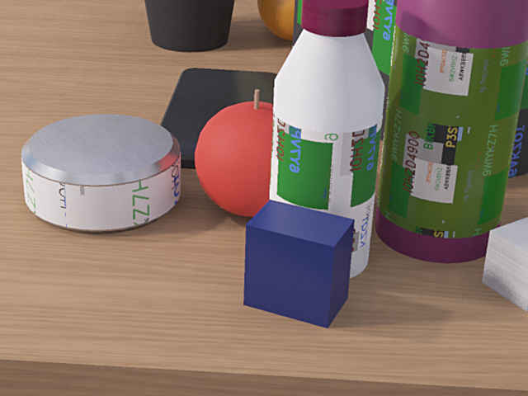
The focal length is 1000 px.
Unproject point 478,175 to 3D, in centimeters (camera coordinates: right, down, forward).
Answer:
(10.4, -1.1, 48.8)

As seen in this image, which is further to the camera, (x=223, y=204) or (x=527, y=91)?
(x=527, y=91)

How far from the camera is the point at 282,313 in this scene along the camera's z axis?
464 millimetres

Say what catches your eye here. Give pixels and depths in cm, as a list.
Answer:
- can (101, 173): 50.9 cm

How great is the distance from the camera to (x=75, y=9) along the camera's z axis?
33.68 inches

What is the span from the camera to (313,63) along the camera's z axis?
17.62 inches

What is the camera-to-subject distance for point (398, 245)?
0.52m

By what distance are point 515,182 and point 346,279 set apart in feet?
0.57

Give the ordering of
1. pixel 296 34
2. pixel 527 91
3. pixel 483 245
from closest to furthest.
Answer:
pixel 483 245 → pixel 527 91 → pixel 296 34

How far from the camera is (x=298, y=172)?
46.6 centimetres

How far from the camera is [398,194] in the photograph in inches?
19.90

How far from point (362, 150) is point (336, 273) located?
59 millimetres

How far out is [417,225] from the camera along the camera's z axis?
0.51 m

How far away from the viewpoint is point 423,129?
0.48 metres

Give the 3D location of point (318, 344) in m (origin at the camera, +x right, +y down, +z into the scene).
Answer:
(0.024, 0.065, 0.446)

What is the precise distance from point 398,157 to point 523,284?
86 mm

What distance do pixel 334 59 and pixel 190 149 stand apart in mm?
174

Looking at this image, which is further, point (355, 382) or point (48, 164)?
point (48, 164)
